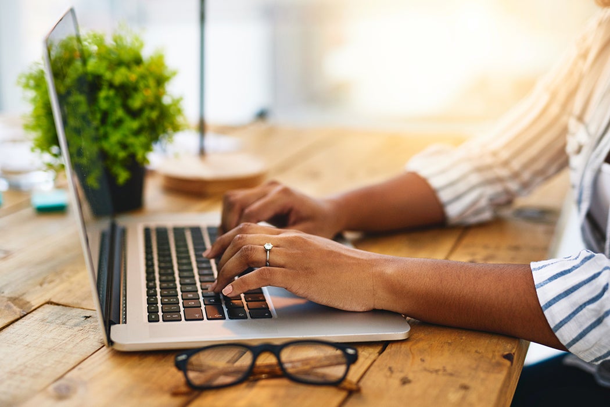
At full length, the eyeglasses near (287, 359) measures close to 13 cm.
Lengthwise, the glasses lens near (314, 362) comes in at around 5 cm.
